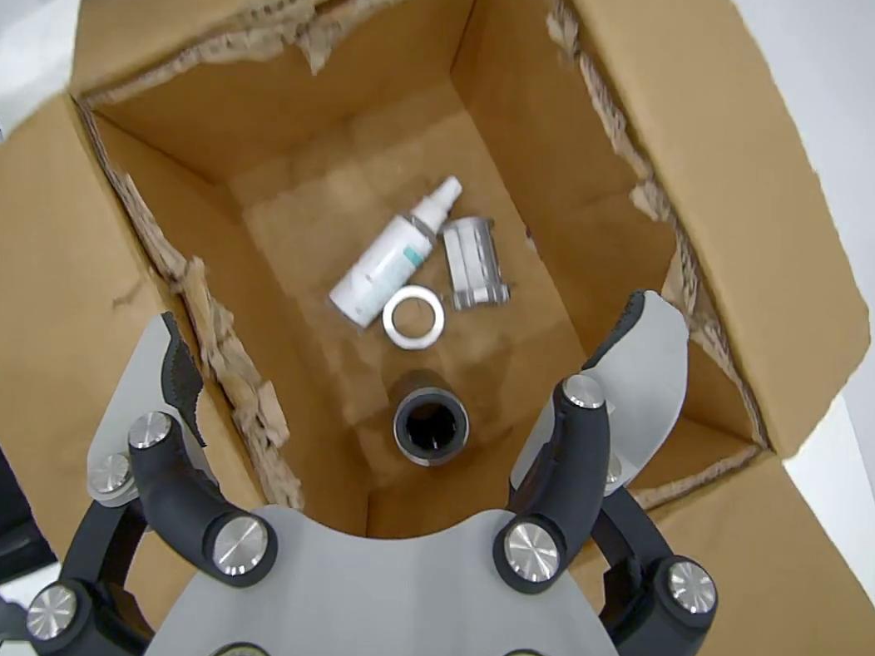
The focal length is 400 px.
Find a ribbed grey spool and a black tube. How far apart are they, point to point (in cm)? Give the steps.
Ribbed grey spool: pixel (478, 264), depth ≈ 29.7 cm
Black tube: pixel (432, 426), depth ≈ 29.0 cm
Difference across the image ≈ 12.3 cm
Depth difference = 29.7 − 29.0 = 0.7 cm
Distance = √(difference across the image² + depth difference²) = √(12.3² + 0.7²) = 12.3 cm
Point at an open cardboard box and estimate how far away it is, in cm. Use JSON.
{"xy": [358, 122], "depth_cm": 33.4}
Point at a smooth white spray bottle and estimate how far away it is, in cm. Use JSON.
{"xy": [391, 257], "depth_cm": 30.3}
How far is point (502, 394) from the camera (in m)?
0.337
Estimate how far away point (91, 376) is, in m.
0.183
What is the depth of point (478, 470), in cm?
29.9
